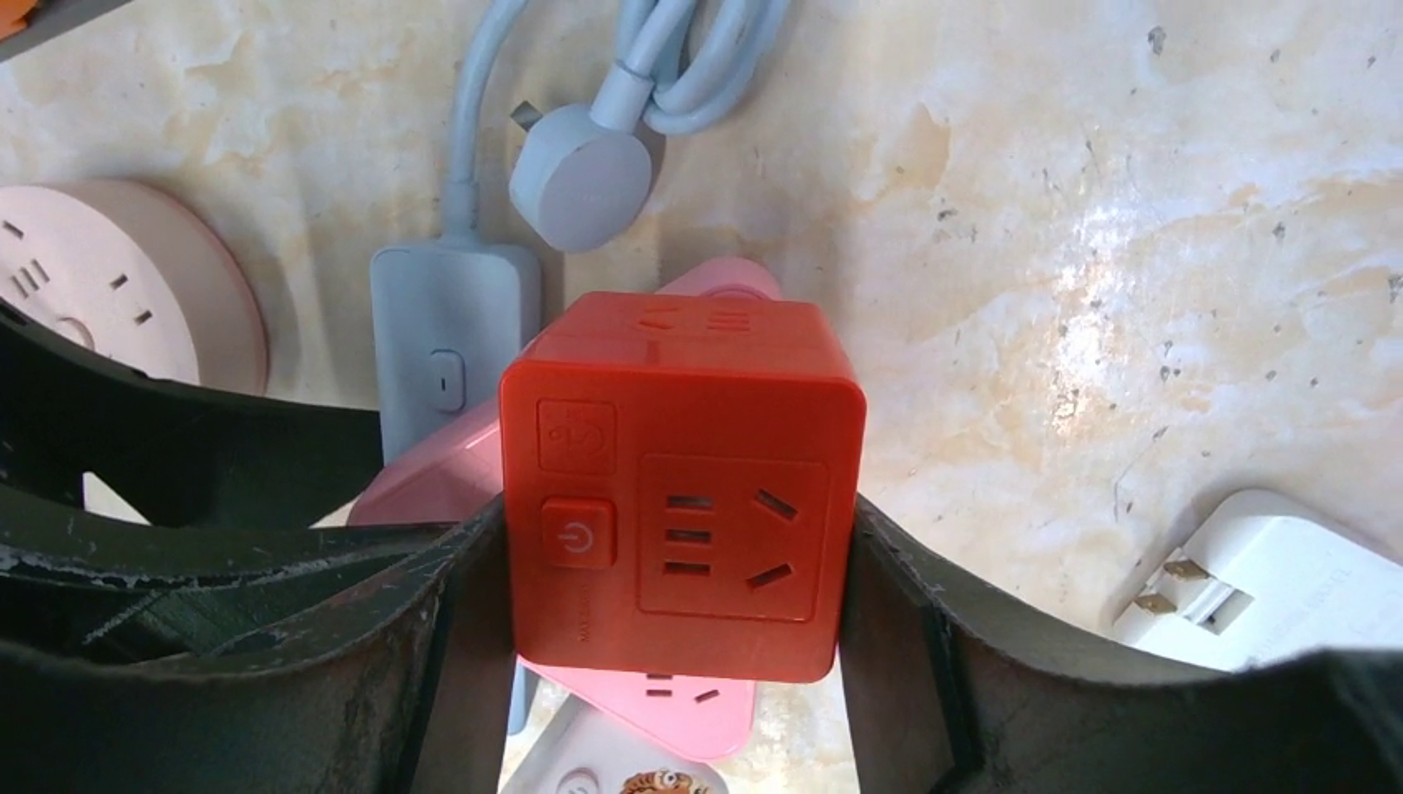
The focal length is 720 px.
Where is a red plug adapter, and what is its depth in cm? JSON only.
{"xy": [684, 404], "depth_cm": 11.3}
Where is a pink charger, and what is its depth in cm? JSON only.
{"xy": [694, 712], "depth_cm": 20.6}
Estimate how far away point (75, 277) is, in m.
0.228
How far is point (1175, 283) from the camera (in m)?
0.184
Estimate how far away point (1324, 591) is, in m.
0.184
